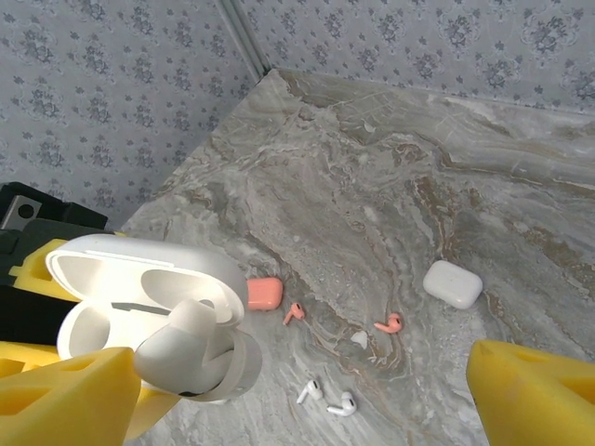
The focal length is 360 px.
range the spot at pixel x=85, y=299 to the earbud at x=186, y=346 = 4.0 cm.
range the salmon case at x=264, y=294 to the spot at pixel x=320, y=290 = 7.5 cm.
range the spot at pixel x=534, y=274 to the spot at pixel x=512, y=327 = 6.7 cm.
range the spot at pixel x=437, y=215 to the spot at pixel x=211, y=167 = 43.7 cm.
